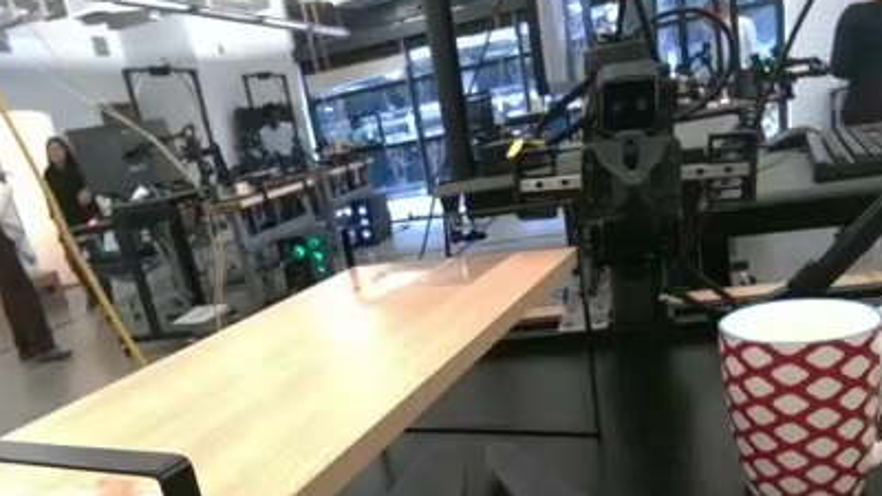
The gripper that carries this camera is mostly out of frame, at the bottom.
What is the projected distance from the fingertips to the patterned mug at (808, 349) along the approach direction?
(a) 25.9 cm
(b) 53.0 cm
=> (a) 25.9 cm
Work out how far left or right the patterned mug at (808, 349) is from the claw.
(a) 20.0 cm right
(b) 20.0 cm left
=> (a) 20.0 cm right
